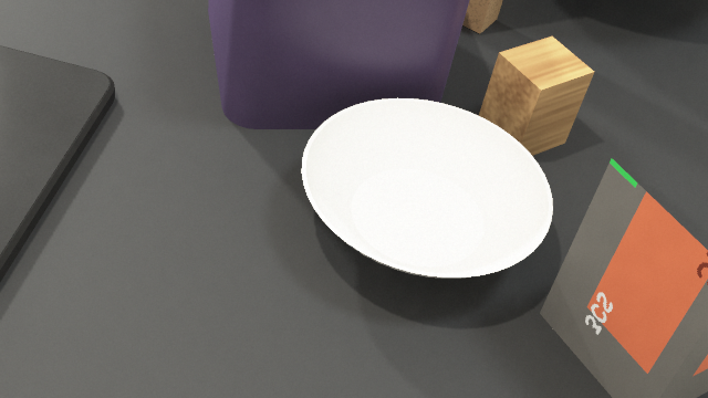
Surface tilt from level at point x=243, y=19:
90°
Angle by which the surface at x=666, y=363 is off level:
90°
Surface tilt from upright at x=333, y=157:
47°
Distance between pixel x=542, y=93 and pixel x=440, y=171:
49mm
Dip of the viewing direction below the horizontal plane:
44°
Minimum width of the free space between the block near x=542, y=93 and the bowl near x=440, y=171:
16mm
